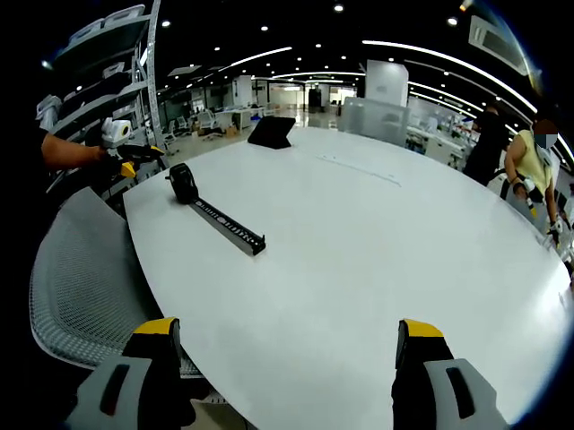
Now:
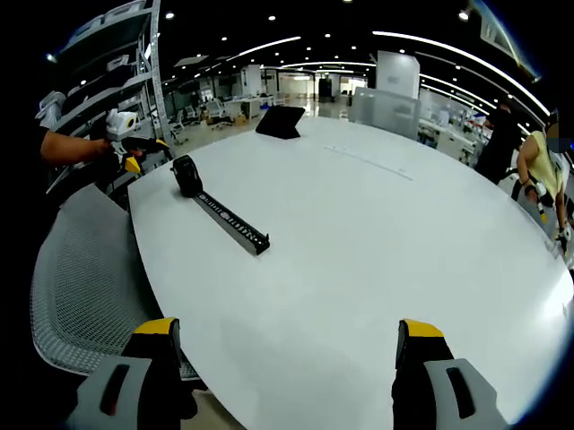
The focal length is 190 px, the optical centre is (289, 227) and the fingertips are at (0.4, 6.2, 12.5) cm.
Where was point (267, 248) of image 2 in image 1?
[263, 248]
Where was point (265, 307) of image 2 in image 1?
[264, 305]
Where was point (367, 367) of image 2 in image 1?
[364, 369]
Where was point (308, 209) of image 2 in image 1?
[301, 213]
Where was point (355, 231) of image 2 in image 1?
[347, 233]
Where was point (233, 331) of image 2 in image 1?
[232, 331]
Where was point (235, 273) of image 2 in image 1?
[232, 275]
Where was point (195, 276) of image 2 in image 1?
[194, 277]
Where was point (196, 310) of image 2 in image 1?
[196, 309]
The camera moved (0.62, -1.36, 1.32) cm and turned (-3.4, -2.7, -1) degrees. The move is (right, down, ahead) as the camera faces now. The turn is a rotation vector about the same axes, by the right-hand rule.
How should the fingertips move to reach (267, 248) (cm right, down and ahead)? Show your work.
Same point in image 1: (263, 248)
Lens distortion: too large to triangulate
Estimated depth ≈ 26.8 cm
Right of the camera = (x - centre x) * depth / focal length = (267 - 289) * 26.8 / 190 = -3.1 cm
Down from the camera = (y - centre y) * depth / focal length = (248 - 227) * 26.8 / 190 = 3.0 cm
From the fingertips = (right, down, depth) - fingertips = (-3.1, 3.0, 26.8) - (0.4, 6.2, 12.5) = (-3.5, -3.2, 14.3) cm
Between the fingers? no
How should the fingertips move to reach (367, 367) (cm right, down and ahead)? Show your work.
Same point in image 1: (364, 369)
Lens distortion: too large to triangulate
Estimated depth ≈ 14.4 cm
Right of the camera ≈ 8.0 cm
Down from the camera ≈ 14.5 cm
From the fingertips = (right, down, depth) - fingertips = (8.0, 14.5, 14.4) - (0.4, 6.2, 12.5) = (7.6, 8.3, 1.9) cm
Between the fingers? no
